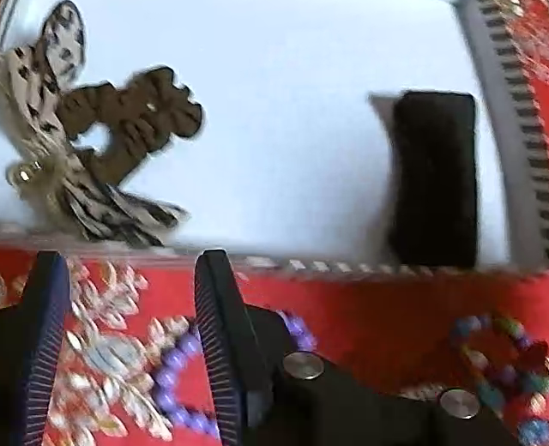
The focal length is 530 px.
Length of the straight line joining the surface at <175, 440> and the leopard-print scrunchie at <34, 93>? It comes to 0.177 m.
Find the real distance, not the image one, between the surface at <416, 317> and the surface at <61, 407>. Best guess: 0.185 m.
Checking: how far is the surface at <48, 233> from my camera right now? The depth is 0.228 m.
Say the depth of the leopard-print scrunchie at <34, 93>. 0.226 m.
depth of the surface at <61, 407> It's roughly 0.214 m from the lens.
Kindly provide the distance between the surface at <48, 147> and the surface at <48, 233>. Approximately 0.042 m.
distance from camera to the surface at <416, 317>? It's about 0.281 m away.
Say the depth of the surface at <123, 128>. Roughly 0.252 m.
